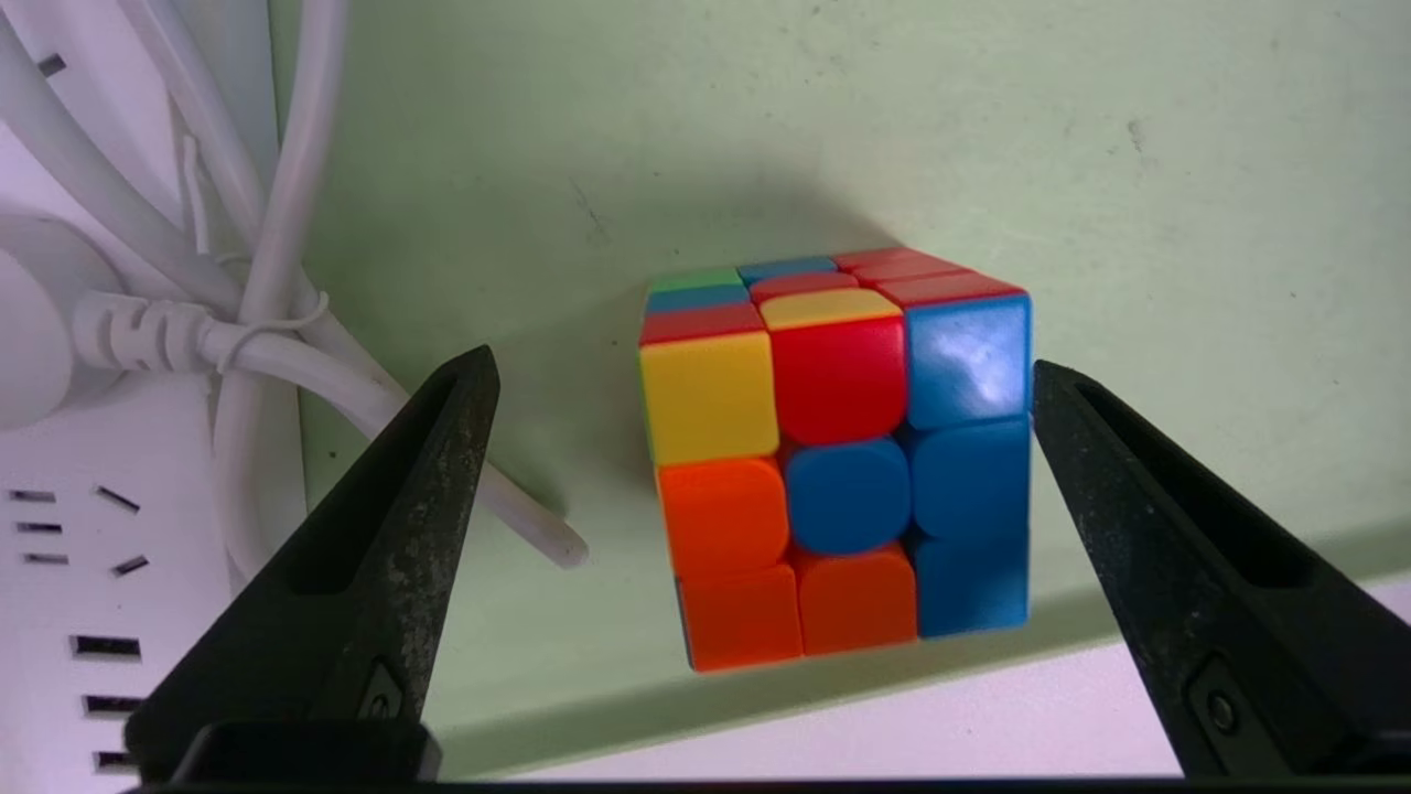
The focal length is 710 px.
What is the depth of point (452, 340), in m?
0.150
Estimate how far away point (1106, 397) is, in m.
0.106
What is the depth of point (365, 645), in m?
0.072
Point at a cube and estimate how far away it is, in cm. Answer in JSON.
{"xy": [838, 463], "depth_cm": 10.3}
